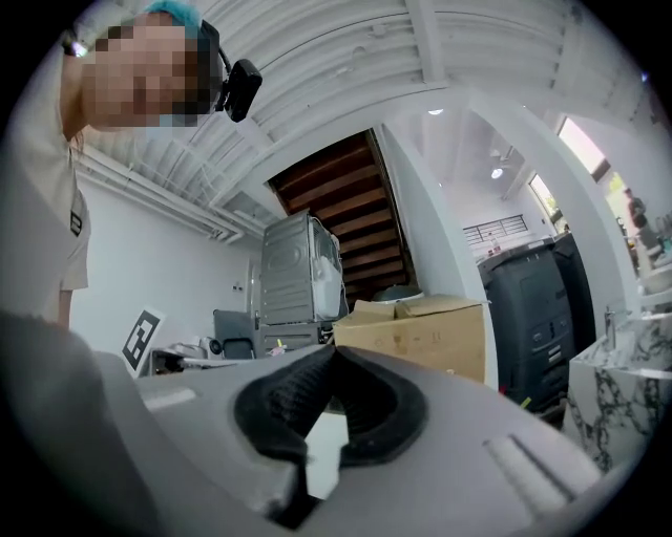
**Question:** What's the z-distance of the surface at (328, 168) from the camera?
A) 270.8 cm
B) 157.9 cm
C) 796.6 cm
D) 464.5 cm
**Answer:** B) 157.9 cm

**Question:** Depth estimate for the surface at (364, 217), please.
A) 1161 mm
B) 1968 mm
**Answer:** B) 1968 mm

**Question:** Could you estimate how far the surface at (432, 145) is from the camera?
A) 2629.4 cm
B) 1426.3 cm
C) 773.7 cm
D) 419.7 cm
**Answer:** D) 419.7 cm

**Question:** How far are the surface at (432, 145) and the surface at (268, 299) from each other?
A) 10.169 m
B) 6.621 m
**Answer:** B) 6.621 m

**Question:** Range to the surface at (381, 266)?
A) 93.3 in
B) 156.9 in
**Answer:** A) 93.3 in

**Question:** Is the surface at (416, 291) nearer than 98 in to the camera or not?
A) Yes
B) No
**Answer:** A) Yes

